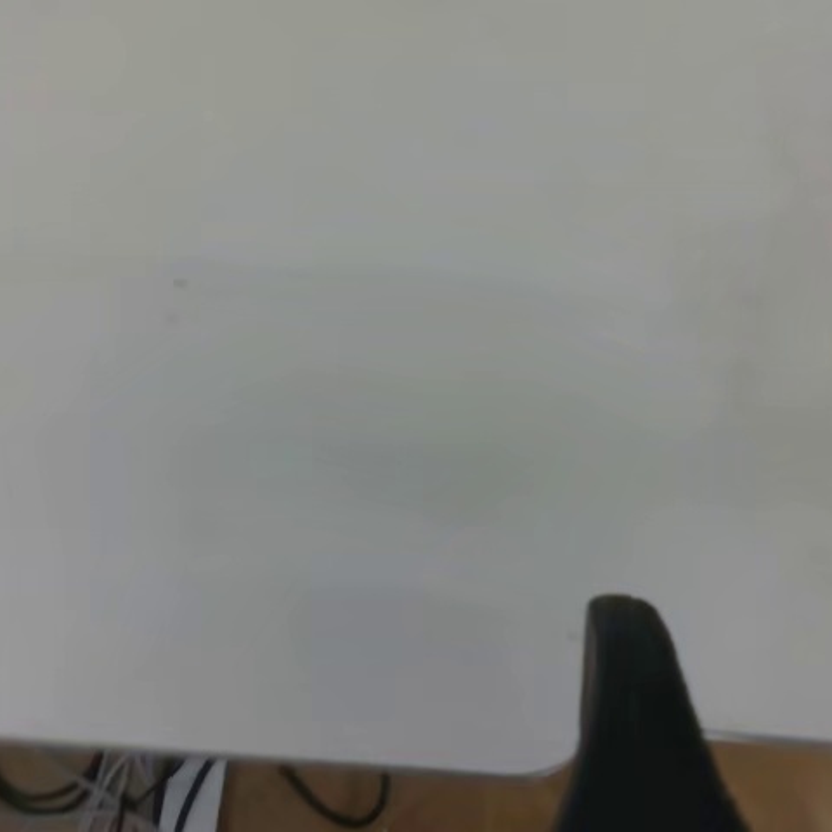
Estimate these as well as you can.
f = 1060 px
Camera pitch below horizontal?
~65°
